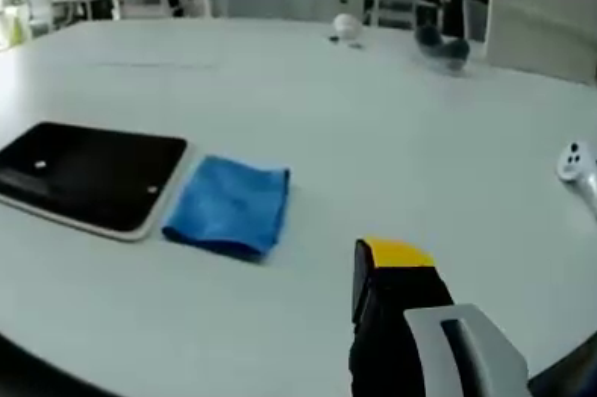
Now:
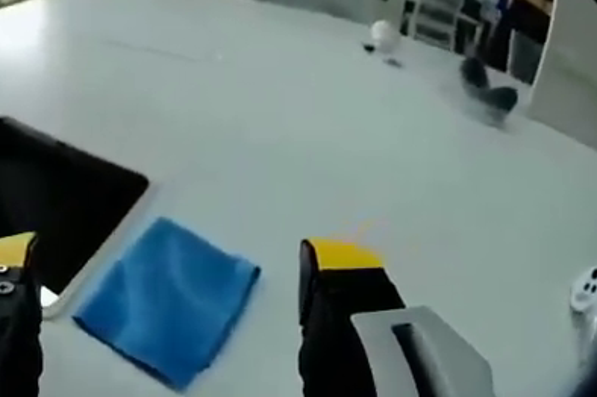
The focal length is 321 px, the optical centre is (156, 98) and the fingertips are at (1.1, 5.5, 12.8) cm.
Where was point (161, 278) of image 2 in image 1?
[221, 191]
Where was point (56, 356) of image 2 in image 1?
[156, 265]
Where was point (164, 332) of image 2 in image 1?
[238, 220]
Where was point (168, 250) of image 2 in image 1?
[220, 174]
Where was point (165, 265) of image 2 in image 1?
[221, 183]
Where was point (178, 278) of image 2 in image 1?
[233, 188]
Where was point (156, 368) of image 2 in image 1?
[243, 243]
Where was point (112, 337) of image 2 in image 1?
[200, 232]
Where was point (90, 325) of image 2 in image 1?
[179, 229]
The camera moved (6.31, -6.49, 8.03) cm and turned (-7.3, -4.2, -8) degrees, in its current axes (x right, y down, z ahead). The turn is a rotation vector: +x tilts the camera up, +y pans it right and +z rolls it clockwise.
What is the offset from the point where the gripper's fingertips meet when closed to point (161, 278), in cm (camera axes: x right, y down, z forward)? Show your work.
Match in image 1: (221, 191)
Lens distortion: too large to triangulate
Estimated depth ~ 18.7 cm
Right of the camera ~ 0.3 cm
Down from the camera ~ 11.8 cm
Offset = (right, down, depth) - fingertips = (0.3, 11.8, 18.7) - (1.1, 5.5, 12.8) = (-0.8, 6.3, 5.9) cm
Between the fingers? no
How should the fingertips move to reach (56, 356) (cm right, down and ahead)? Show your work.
Match in image 1: (156, 265)
Lens distortion: too large to triangulate
Estimated depth ~ 14.5 cm
Right of the camera ~ -6.2 cm
Down from the camera ~ 16.2 cm
Offset = (right, down, depth) - fingertips = (-6.2, 16.2, 14.5) - (1.1, 5.5, 12.8) = (-7.3, 10.7, 1.7) cm
Between the fingers? no
